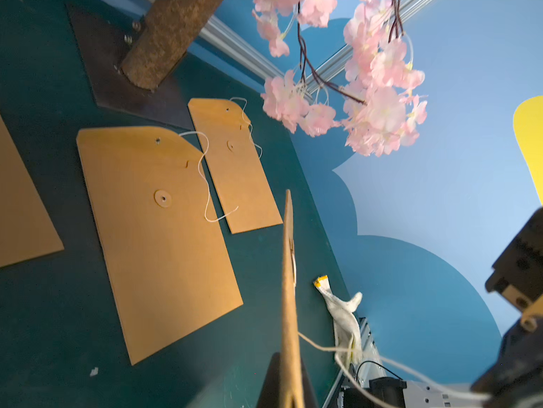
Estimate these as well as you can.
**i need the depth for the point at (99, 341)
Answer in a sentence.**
The estimated depth of the point at (99, 341) from the camera is 22.4cm.

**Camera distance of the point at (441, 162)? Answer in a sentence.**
From the viewpoint of this photo, the point at (441, 162) is 60.4cm away.

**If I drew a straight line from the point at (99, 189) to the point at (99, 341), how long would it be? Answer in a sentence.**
The real-world distance between the point at (99, 189) and the point at (99, 341) is approximately 14.5cm.

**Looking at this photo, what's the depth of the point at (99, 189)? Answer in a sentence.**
The camera sees the point at (99, 189) at a depth of 27.3cm.

